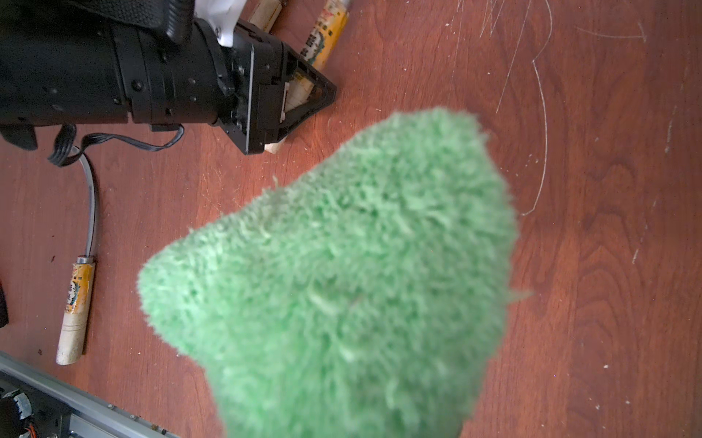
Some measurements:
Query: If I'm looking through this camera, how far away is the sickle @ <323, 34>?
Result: Its depth is about 8.8 inches.
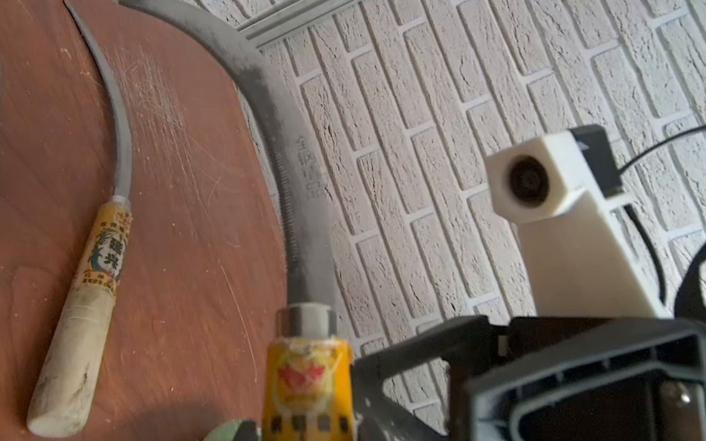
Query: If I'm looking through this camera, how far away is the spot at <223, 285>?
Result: Its depth is about 15.6 inches.
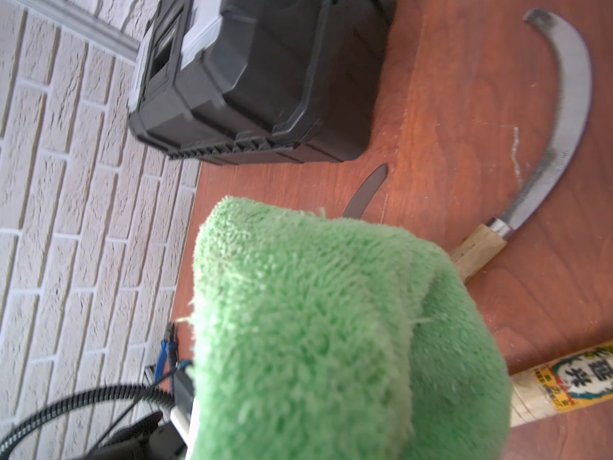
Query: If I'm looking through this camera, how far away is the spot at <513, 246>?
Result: Its depth is about 7.6 inches.
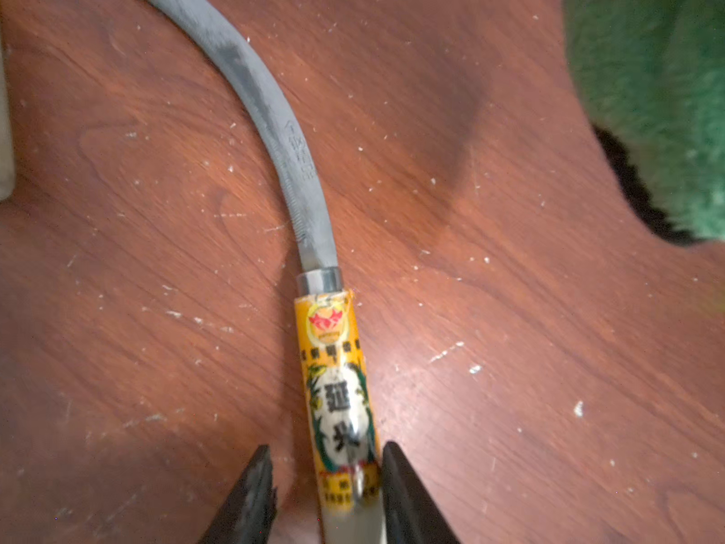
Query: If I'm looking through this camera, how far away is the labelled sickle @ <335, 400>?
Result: Its depth is about 3.5 inches.
